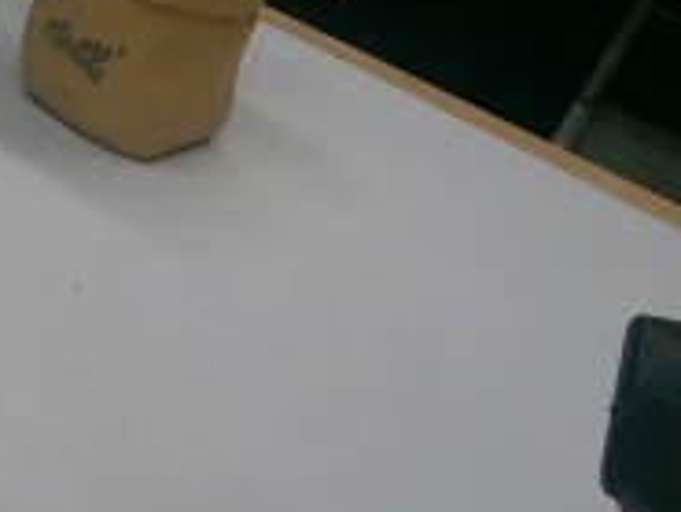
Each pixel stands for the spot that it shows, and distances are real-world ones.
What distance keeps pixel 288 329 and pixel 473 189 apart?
16.3cm

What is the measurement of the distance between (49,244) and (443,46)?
1.67 m

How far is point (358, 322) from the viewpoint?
0.26 meters

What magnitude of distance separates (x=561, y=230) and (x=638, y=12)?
135.0 cm

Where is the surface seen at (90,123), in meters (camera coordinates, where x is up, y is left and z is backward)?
(0.049, 0.092, -0.286)

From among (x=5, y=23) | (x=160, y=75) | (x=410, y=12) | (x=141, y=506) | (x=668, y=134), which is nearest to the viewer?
(x=141, y=506)

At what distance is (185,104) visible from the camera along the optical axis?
0.952 feet

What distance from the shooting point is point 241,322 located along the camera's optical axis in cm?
23.6

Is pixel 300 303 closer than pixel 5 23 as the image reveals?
Yes

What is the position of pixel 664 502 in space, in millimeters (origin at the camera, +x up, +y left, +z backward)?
(-26, -33, -88)

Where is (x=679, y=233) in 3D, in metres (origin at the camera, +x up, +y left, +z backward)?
(0.010, -0.157, -0.415)

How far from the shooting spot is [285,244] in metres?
0.28

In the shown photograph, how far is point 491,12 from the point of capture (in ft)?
5.72

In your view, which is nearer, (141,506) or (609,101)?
(141,506)

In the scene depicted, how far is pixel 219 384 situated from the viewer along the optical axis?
0.21 metres

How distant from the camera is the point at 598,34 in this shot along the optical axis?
5.389 feet

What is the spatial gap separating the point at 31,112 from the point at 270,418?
168mm

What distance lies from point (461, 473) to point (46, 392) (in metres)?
0.11

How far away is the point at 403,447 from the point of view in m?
0.22

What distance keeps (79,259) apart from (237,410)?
0.232ft

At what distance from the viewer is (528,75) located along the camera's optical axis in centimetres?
173.3

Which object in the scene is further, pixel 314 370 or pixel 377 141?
pixel 377 141

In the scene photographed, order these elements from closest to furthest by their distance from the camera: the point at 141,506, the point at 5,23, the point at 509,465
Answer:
the point at 141,506
the point at 509,465
the point at 5,23
